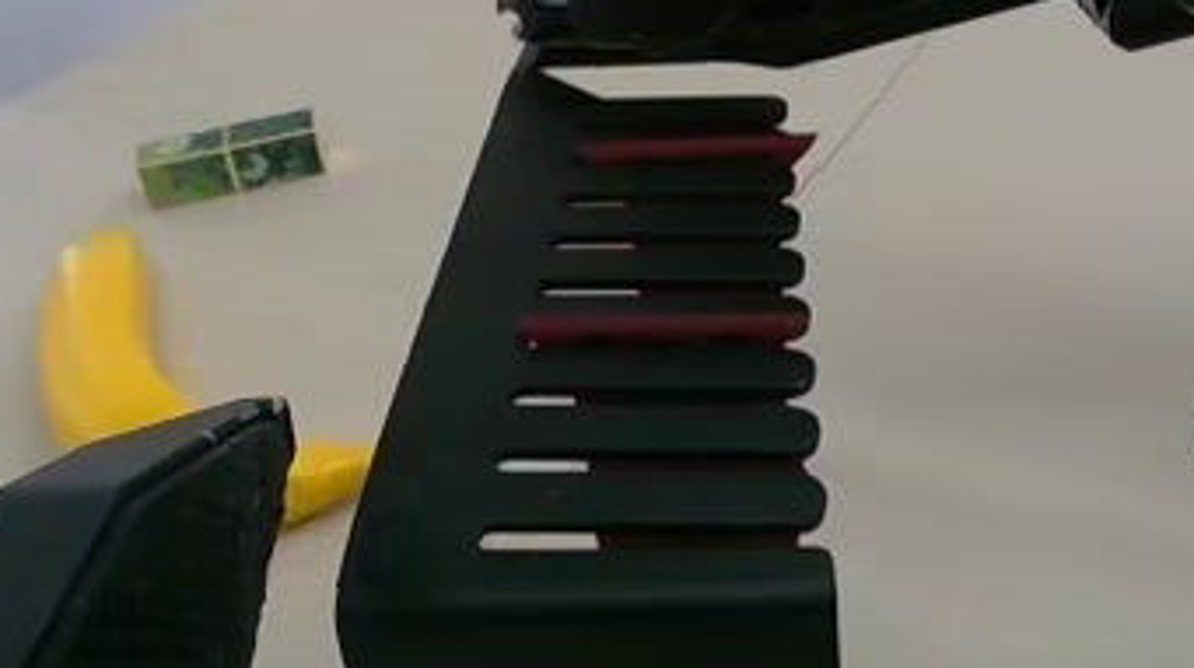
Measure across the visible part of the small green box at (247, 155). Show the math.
True span ≈ 6.9 cm
Edge pixels: (142, 178), (316, 141)
Apparent span = √((316 - 142)² + (178 - 141)²) = 178 px
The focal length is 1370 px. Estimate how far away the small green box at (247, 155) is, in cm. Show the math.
Depth = focal length · true span / apparent span = 1370 · 6.9 / 178 = 53.1 cm
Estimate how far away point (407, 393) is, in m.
0.14
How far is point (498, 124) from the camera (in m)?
0.18
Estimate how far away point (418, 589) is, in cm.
12.5
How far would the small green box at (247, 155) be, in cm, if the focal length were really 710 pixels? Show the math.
Depth = focal length · true span / apparent span = 710 · 6.9 / 178 = 27.5 cm
